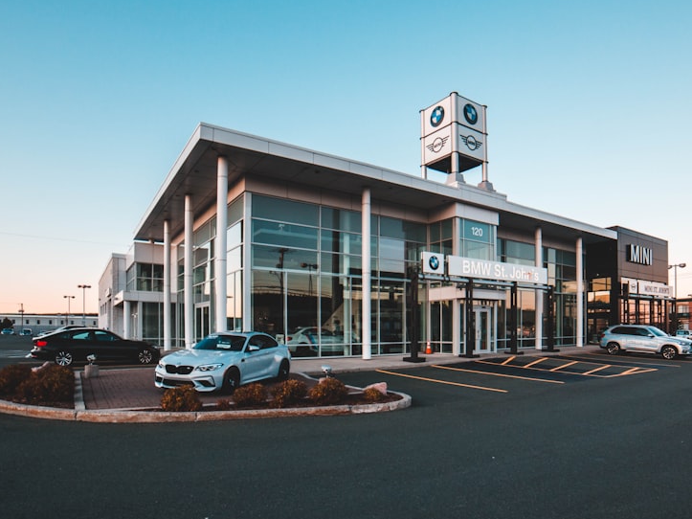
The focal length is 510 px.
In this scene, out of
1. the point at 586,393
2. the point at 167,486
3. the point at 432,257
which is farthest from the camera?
the point at 432,257

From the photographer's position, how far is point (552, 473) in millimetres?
6236

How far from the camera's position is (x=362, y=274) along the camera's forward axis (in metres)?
23.4

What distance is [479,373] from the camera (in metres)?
17.6

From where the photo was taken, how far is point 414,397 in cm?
1249

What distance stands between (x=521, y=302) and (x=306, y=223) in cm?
1502

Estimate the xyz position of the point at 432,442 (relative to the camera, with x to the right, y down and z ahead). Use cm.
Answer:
(136, 287, 795)

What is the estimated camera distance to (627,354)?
27969 millimetres

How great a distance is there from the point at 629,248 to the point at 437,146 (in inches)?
720

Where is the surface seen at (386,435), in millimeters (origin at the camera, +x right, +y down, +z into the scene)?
(684, 2919, 8500)

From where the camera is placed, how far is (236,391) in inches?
424

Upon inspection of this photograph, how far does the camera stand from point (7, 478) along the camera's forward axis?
20.7ft

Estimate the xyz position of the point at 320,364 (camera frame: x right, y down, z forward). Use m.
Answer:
(-0.96, 4.05, 20.02)

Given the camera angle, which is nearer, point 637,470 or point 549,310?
point 637,470

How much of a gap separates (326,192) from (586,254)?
2397 centimetres

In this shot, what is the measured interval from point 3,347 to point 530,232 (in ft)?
116

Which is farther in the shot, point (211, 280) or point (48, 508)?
point (211, 280)

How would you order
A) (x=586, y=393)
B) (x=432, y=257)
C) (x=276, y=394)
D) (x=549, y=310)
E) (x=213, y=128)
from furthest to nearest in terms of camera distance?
(x=549, y=310)
(x=432, y=257)
(x=213, y=128)
(x=586, y=393)
(x=276, y=394)

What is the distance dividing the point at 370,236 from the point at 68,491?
1919 cm

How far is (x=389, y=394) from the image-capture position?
11883mm

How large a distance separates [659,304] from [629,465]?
126 feet

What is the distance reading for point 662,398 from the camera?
12.3 metres

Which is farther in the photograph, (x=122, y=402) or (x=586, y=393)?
(x=586, y=393)
